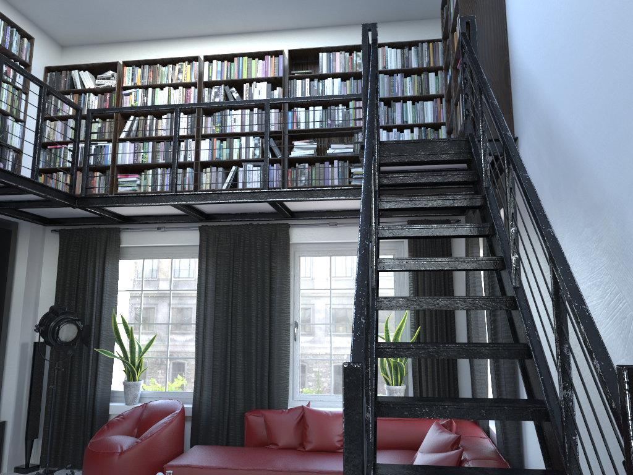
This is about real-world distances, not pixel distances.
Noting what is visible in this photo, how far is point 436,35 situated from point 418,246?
7.34 ft

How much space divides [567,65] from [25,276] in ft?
17.5

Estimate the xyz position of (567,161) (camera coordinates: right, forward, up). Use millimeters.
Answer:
(1086, 2374, 233)

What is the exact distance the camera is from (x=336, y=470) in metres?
4.06

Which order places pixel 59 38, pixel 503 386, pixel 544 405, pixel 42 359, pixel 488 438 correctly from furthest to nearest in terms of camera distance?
1. pixel 59 38
2. pixel 42 359
3. pixel 488 438
4. pixel 503 386
5. pixel 544 405

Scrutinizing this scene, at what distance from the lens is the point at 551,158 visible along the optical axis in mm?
2614

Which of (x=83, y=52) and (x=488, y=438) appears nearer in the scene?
(x=488, y=438)

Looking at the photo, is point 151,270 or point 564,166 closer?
point 564,166

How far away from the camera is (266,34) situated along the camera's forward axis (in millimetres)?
5976

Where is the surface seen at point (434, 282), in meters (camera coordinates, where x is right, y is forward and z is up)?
(1.11, 5.16, -0.63)

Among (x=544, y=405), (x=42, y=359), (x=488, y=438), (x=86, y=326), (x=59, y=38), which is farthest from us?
(x=59, y=38)

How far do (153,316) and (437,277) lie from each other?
9.65ft

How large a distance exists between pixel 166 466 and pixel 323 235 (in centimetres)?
247

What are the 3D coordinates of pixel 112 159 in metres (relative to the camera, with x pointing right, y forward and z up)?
(-2.11, 5.67, 0.58)

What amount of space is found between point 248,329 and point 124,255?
165 centimetres

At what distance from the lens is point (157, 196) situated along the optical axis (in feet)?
15.8

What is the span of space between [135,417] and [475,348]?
4.06m

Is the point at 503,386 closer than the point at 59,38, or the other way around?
the point at 503,386

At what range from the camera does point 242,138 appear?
551cm

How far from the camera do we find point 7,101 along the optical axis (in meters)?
4.98

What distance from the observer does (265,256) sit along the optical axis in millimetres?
5396

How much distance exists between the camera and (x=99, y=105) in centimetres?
582

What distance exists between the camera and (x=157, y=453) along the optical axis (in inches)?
177
